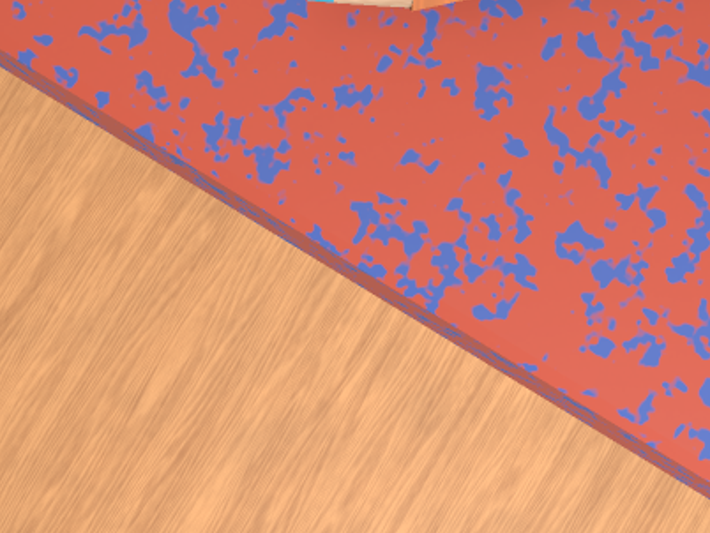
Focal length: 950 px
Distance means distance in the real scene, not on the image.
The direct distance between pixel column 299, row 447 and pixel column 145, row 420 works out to 4.9 inches.
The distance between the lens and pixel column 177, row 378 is 29.4 inches.
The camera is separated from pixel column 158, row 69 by 5.1 inches.
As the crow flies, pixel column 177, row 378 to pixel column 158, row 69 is 25.1 inches.
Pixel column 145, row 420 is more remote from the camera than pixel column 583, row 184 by 23.8 inches.
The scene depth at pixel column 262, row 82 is 5.2 inches.
